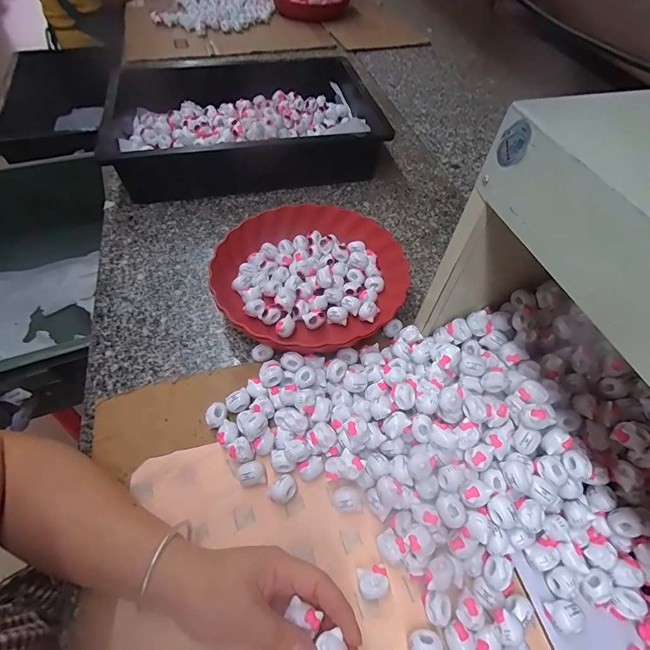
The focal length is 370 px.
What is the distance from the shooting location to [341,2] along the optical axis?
40.86 inches

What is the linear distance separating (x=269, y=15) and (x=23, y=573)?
132.8cm

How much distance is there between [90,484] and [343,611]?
22.2cm

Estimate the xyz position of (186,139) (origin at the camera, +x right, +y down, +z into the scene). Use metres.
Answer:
(-0.209, -0.281, 0.557)

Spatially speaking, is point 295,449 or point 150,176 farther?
point 150,176

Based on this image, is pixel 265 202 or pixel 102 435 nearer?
pixel 102 435

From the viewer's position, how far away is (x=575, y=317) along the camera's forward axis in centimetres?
38.0

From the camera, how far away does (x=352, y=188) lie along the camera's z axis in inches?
25.09

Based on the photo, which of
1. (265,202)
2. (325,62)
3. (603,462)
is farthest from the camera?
(325,62)

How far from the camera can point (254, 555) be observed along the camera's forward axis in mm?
266

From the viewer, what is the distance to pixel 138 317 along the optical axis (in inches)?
18.29

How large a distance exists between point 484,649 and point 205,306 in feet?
1.43

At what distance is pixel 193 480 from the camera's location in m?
0.35

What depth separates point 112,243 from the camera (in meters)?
0.53

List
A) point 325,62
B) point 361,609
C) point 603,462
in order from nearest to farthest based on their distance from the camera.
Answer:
point 361,609
point 603,462
point 325,62

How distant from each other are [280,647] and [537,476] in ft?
0.80

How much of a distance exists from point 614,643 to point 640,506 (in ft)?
0.35

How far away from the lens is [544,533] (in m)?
0.32

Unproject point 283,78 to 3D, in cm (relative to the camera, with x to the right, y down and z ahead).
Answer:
(-8.0, -47.6, 70.9)

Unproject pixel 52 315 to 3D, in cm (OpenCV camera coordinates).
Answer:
(-54.1, -1.8, 72.9)

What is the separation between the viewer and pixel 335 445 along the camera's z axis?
0.36 meters

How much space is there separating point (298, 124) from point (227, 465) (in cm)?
55.6

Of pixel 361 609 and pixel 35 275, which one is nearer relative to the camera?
pixel 361 609
